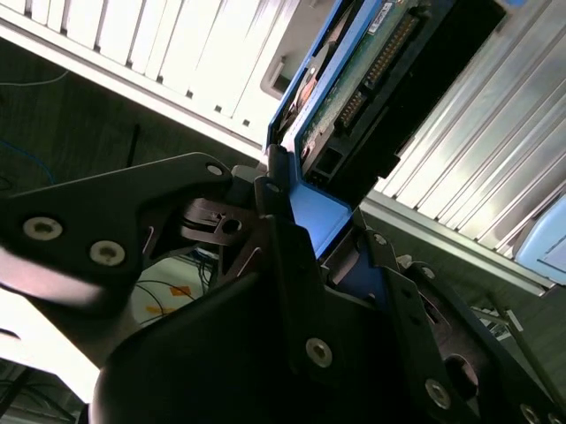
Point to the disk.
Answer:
(354, 79)

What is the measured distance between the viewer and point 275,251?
8.7 cm

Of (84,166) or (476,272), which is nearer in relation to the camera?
(84,166)

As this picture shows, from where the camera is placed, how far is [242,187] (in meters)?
0.119

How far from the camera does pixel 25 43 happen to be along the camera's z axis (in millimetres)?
417

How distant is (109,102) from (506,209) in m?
1.282

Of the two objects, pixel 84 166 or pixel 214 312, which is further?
pixel 84 166

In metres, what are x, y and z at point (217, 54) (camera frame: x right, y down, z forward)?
(-0.078, -0.189, 0.422)

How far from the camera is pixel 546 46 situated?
15.95 inches

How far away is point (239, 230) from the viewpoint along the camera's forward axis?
11.8 cm

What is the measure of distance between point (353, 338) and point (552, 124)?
1.698 feet

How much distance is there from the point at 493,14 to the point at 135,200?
0.112 metres

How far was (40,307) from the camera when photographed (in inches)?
2.62

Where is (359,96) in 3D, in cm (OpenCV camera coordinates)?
(2.6, -3.9, 12.0)

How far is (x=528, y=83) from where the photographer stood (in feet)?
1.398

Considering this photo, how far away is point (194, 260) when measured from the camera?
141.9cm

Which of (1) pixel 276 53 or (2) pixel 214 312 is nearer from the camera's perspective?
(2) pixel 214 312

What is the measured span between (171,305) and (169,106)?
1274 mm
